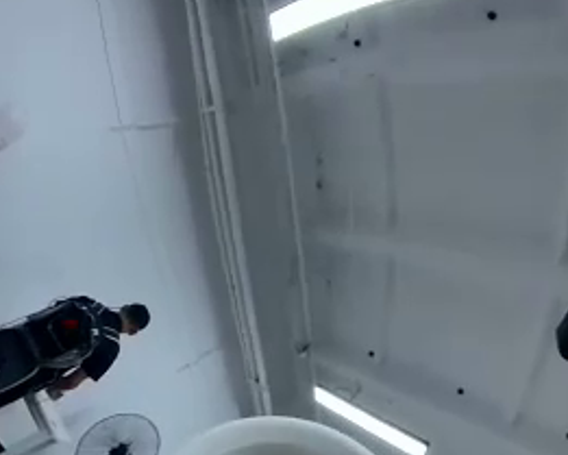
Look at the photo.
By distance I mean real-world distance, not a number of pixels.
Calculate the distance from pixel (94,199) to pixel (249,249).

1.502 m.

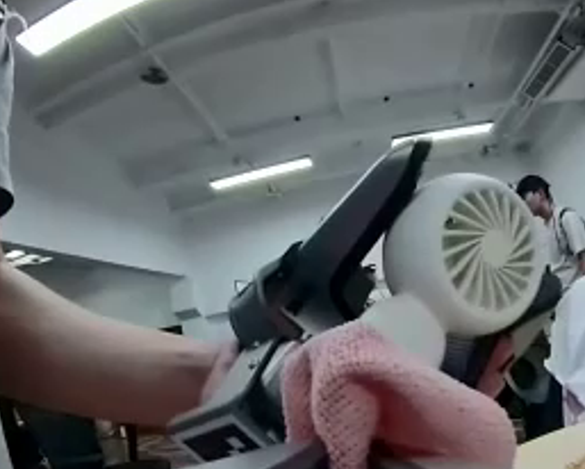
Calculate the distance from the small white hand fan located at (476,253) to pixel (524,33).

4.087 m.

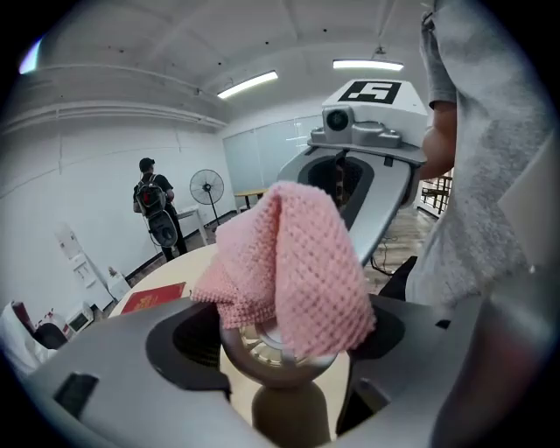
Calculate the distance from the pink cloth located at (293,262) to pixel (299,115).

3.922 m.

